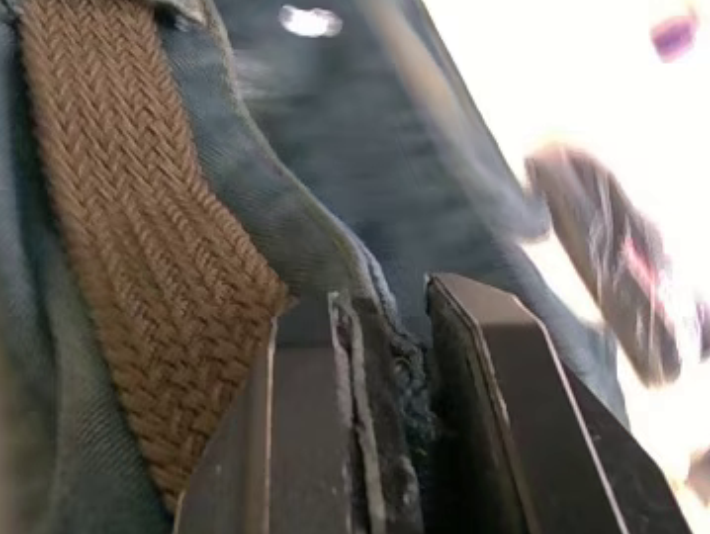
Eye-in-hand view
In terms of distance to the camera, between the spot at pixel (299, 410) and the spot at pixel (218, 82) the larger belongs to the spot at pixel (218, 82).
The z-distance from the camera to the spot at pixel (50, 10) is thirteen centimetres.
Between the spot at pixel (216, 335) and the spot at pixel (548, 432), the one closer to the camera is the spot at pixel (548, 432).
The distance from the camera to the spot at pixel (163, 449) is nine centimetres.
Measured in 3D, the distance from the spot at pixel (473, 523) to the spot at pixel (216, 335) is five centimetres.
